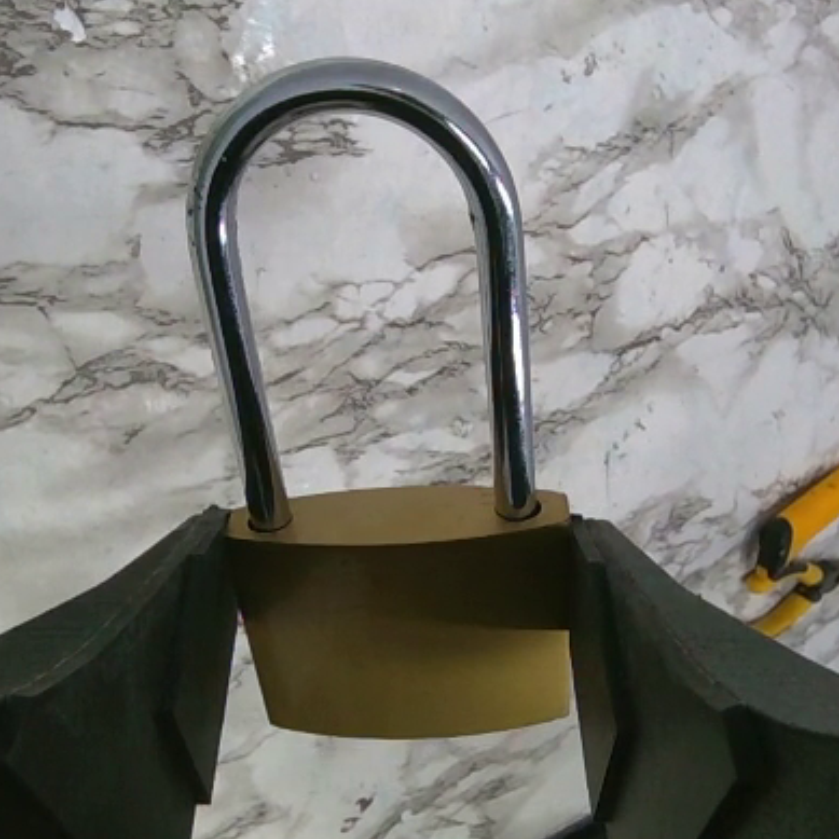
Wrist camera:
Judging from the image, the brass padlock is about 0.113 m long.
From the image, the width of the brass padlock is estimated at 0.047 m.
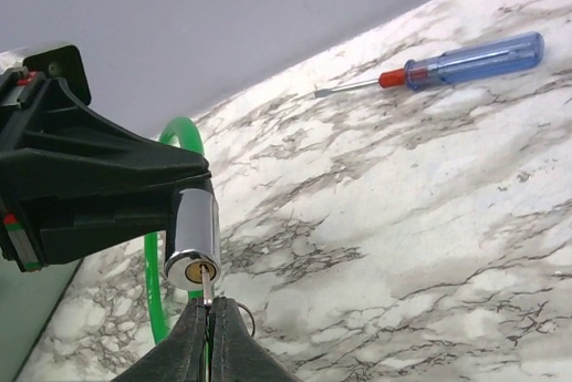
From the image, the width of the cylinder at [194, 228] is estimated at 0.020 m.
